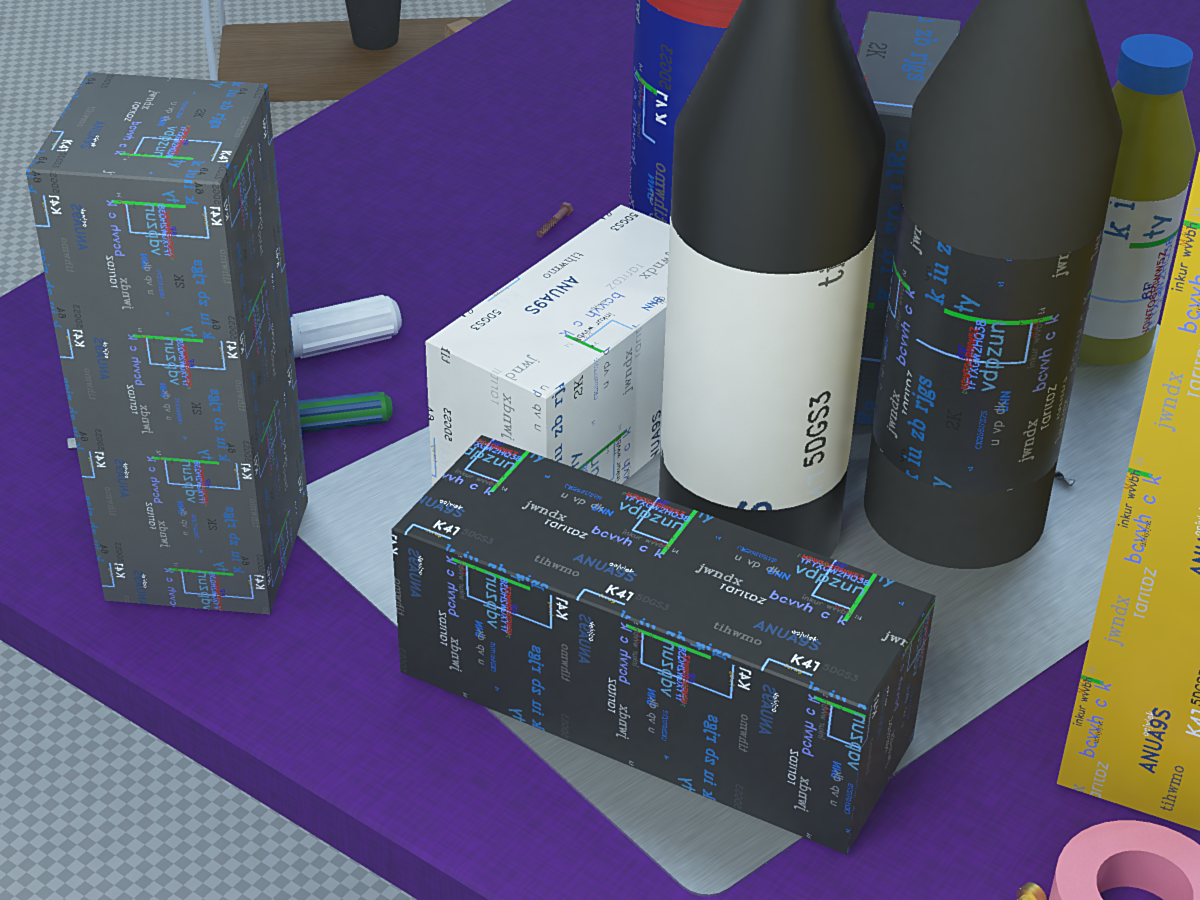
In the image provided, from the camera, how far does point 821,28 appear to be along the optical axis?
2.291 ft

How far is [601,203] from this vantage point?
1.052 m

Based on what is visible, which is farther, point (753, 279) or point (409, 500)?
point (409, 500)

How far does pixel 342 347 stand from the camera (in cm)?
94.7

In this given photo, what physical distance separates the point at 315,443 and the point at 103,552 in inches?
5.03

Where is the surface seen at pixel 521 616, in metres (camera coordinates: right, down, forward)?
(-0.028, 0.059, 0.730)

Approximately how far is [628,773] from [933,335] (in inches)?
7.86

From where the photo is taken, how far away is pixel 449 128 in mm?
1109

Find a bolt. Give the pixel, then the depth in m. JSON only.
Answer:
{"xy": [555, 219], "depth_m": 1.031}

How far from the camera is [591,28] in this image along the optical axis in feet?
3.945

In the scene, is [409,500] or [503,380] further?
[409,500]

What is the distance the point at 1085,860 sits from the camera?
0.695 m

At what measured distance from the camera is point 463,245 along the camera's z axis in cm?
102.0

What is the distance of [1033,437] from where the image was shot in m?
0.799

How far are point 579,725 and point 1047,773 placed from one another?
172 millimetres

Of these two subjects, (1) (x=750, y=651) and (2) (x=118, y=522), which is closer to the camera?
(1) (x=750, y=651)

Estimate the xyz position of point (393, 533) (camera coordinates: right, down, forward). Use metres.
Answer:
(-0.074, 0.030, 0.739)

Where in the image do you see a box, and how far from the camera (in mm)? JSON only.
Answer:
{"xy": [175, 335], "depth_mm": 726}
